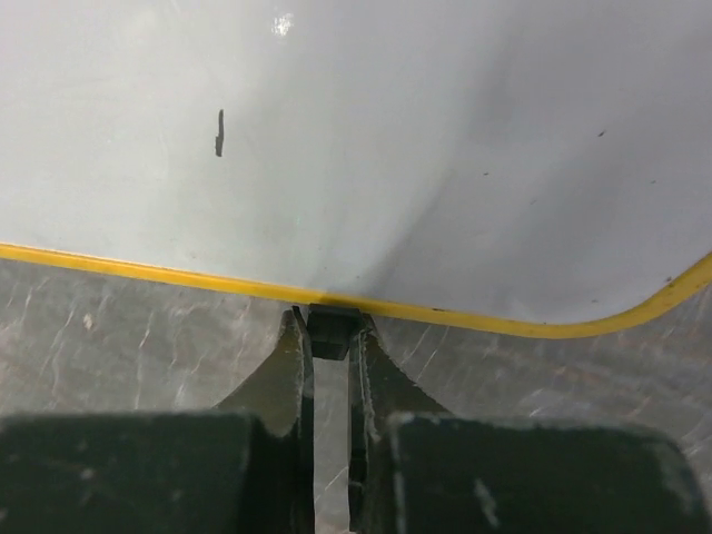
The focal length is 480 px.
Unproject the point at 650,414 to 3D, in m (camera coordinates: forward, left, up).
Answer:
(0.171, -0.103, -0.052)

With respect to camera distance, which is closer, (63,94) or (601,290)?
(63,94)

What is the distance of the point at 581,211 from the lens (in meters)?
0.15

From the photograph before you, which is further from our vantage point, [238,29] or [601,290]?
[601,290]

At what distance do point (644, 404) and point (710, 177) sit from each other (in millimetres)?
78

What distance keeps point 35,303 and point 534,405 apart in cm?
17.5

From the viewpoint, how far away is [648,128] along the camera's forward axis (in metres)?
0.14

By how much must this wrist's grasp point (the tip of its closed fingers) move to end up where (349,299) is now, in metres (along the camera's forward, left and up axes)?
(0.017, -0.004, 0.006)

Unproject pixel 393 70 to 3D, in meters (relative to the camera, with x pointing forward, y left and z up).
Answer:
(0.136, -0.010, 0.056)

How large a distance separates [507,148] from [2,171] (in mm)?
160

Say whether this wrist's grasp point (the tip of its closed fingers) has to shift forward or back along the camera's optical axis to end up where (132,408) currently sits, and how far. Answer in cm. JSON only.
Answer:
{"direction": "forward", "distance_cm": 2.0}

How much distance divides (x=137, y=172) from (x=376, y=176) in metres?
0.08

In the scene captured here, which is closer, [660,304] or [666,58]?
[666,58]

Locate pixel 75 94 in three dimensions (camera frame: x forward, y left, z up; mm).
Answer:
(141, 85, 52)

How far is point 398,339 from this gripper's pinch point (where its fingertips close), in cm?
2.5

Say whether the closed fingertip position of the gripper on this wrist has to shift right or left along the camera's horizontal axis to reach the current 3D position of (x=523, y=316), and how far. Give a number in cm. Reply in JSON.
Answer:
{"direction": "right", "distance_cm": 6.3}

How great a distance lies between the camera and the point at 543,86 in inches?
5.45

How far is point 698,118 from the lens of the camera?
143mm

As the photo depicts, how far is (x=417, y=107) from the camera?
140 millimetres

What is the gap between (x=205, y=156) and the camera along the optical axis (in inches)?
5.80

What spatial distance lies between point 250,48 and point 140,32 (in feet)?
0.10

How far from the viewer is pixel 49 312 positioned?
0.16m

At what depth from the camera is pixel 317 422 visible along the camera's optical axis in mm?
69

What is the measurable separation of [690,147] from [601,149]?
0.03 m

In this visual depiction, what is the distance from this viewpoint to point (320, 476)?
0.07 metres
